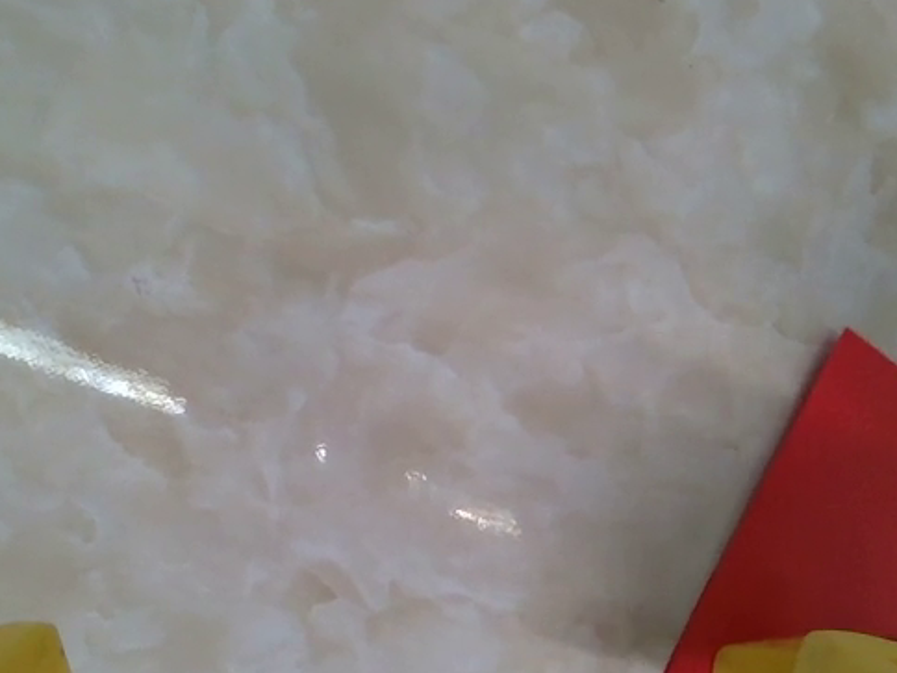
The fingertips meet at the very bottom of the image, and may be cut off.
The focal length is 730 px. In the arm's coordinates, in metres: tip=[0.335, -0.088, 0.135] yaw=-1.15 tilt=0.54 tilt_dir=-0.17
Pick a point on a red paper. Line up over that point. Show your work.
Red paper: pixel (842, 544)
Spot straight below the gripper: (297, 508)
Offset right in the image: about 0.193 m
Offset up in the image: about -0.021 m
Image right, in the arm's axes = (cos(yaw), sin(yaw)) = (cos(-1.15), sin(-1.15)) = (0.408, -0.913)
Image up, in the arm's axes = (-sin(yaw), cos(yaw)) = (0.913, 0.408)
Move = offset right * image right + offset up * image up = 0.193 * (0.408, -0.913) + (-0.021) * (0.913, 0.408) = (0.060, -0.185) m
Goal = tip + move = (0.335, -0.088) + (0.060, -0.185) = (0.395, -0.273) m
Distance to move = sqrt(0.060^2 + (-0.185)^2) = 0.194 m
Lined up before the move (within 0.02 m)? 0.194 >= 0.02, so no
